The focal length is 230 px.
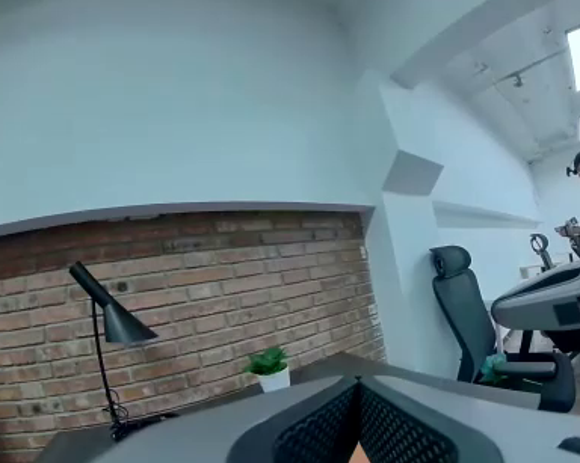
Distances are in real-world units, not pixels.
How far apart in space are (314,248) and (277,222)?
21.0 cm

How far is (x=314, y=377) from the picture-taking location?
29.55 inches

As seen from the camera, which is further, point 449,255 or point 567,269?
point 449,255

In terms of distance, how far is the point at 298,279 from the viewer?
1003mm

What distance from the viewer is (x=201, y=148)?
86.5cm

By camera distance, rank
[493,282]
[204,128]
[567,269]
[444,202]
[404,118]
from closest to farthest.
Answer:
[567,269], [204,128], [404,118], [444,202], [493,282]

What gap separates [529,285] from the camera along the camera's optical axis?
0.439ft

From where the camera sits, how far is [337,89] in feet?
4.05

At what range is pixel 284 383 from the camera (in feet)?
2.19

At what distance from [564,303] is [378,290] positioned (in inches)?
42.54

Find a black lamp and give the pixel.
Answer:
(109, 314)

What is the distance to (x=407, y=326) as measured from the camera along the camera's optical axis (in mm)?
927

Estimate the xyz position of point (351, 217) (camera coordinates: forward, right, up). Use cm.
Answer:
(120.2, 32.3, 7.8)

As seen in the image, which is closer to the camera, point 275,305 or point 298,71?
point 275,305

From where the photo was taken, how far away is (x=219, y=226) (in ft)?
3.11

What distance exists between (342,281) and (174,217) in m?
0.78

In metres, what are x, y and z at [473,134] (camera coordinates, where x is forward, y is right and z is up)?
(2.114, 2.117, 1.297)

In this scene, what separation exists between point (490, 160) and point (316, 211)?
8.919 feet
